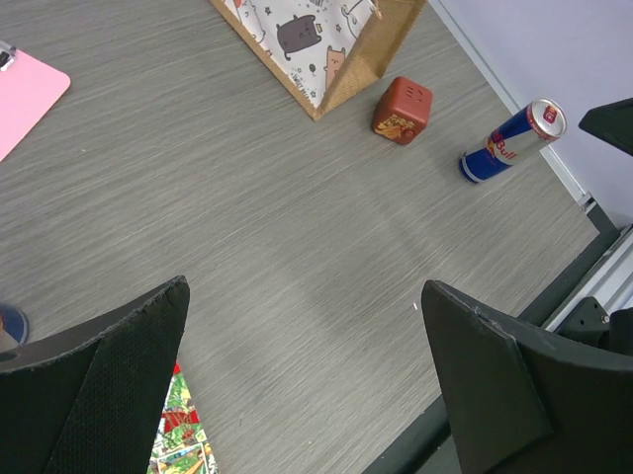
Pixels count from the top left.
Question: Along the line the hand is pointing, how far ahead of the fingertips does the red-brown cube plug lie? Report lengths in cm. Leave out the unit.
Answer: 34.3

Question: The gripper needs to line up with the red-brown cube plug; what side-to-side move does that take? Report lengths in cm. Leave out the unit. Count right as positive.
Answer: 11.0

